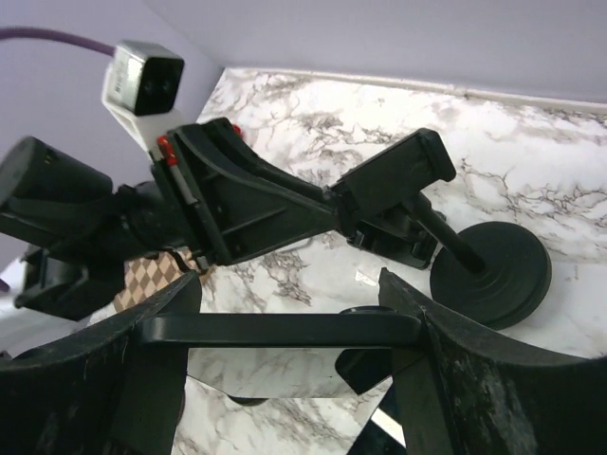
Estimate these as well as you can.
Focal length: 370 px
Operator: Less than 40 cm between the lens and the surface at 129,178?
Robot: no
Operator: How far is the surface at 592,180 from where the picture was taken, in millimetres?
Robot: Around 350 mm.
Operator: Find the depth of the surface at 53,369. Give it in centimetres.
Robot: Maybe 6.3 cm.
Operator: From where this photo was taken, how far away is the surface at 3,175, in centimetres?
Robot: Estimated at 24.7 cm.
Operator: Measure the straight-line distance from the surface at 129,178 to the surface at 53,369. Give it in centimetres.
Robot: That's roughly 89.6 cm.
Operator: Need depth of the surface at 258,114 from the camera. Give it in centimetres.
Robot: I'd say 72.9 cm.
